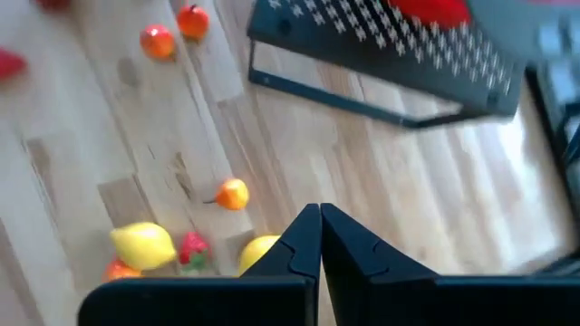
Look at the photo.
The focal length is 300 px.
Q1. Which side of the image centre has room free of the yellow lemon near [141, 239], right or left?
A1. right

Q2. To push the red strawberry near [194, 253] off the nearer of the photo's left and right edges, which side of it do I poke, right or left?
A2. right

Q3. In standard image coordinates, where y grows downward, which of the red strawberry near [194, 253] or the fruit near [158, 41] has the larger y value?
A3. the red strawberry

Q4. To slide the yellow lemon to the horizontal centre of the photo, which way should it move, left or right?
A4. right

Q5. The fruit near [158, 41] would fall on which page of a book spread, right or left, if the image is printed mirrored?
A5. right

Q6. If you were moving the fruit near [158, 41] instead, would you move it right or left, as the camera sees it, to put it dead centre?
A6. right

